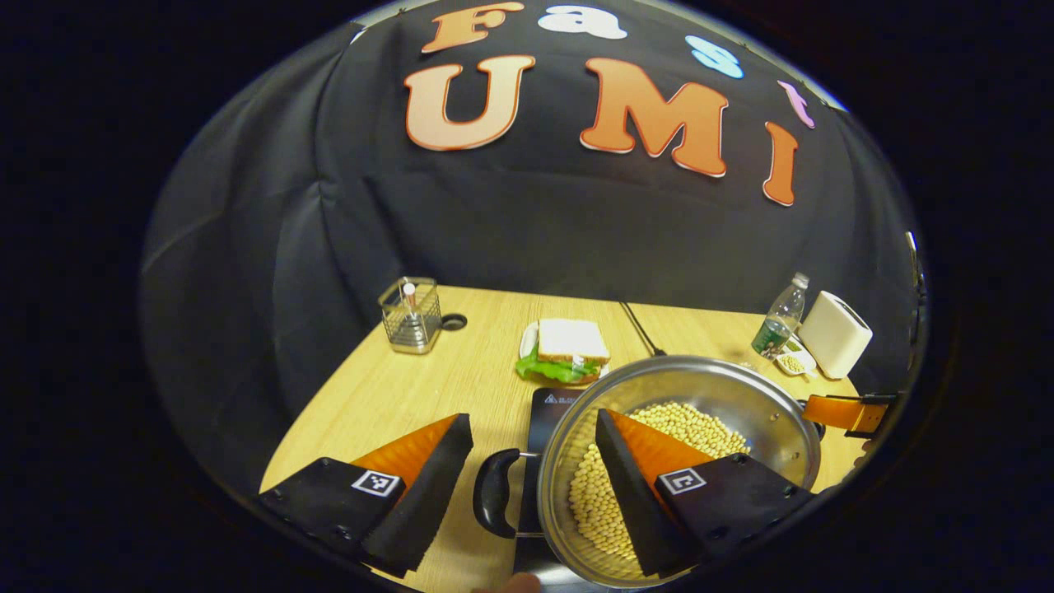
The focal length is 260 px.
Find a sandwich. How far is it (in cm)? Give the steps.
Pixel: (569, 355)
Edges: (534, 346), (609, 357)
Size in pixels = √((609 − 534)² + (357 − 346)²) = 76 px
Physical size ≈ 10.8 cm
Depth = focal length × physical size ÷ size in pixels = 260 × 10.8 ÷ 76 = 36.9 cm
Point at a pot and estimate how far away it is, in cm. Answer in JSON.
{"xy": [708, 384], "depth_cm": 21.1}
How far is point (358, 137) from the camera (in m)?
0.454
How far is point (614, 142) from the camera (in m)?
0.426
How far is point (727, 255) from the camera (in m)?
0.512
